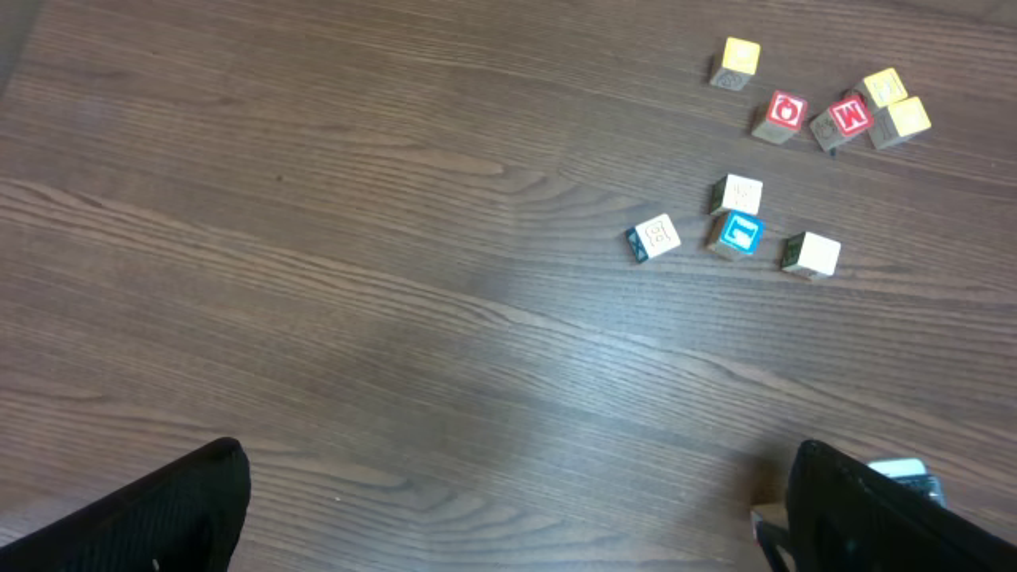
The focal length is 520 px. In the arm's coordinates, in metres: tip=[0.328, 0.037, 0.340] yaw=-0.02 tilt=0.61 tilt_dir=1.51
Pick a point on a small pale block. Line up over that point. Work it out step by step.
Small pale block: pixel (652, 237)
Where the gripper would land: (498, 389)
Offset right in the picture ~ 0.126 m
Offset up in the picture ~ 0.126 m
Picture right, in the arm's axes = (cos(yaw), sin(yaw)) = (cos(-0.02), sin(-0.02)) = (1.000, -0.020)
Picture up, in the arm's axes = (-sin(yaw), cos(yaw)) = (0.020, 1.000)
Move = offset right * picture right + offset up * picture up = 0.126 * (1.000, -0.020) + 0.126 * (0.020, 1.000) = (0.129, 0.123) m
New position = tip + move = (0.328, 0.037) + (0.129, 0.123) = (0.457, 0.160) m
Distance to move = sqrt(0.129**2 + 0.123**2) = 0.178 m
Lined up to begin with (within 0.02 m)? 0.178 >= 0.02, so no
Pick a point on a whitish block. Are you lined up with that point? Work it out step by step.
Whitish block: pixel (811, 255)
Where the gripper would land: (498, 389)
Offset right in the picture ~ 0.259 m
Offset up in the picture ~ 0.112 m
Picture right, in the arm's axes = (cos(yaw), sin(yaw)) = (cos(-0.02), sin(-0.02)) = (1.000, -0.020)
Picture up, in the arm's axes = (-sin(yaw), cos(yaw)) = (0.020, 1.000)
Move = offset right * picture right + offset up * picture up = 0.259 * (1.000, -0.020) + 0.112 * (0.020, 1.000) = (0.261, 0.107) m
New position = tip + move = (0.328, 0.037) + (0.261, 0.107) = (0.589, 0.144) m
Distance to move = sqrt(0.261**2 + 0.107**2) = 0.282 m
Lined up (within 0.02 m)? 0.282 >= 0.02, so no
